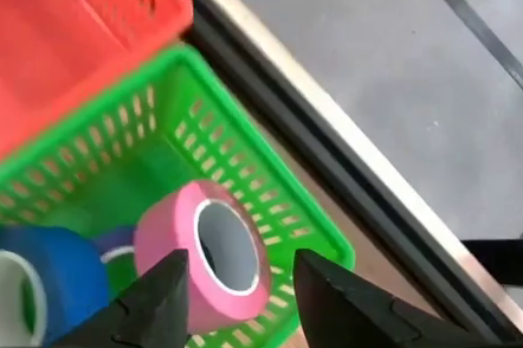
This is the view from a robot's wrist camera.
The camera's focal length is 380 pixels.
in-hand camera vertical offset from the gripper's centerline to the green basket at (162, 133): Up 1.8 centimeters
closest to claw, the pink tape roll at (210, 231) or the blue tape roll at (46, 256): The pink tape roll
the green basket at (162, 133) left/right of gripper: Left
fingers to the green basket at (162, 133) forward along the gripper's axis: 9.7 centimeters
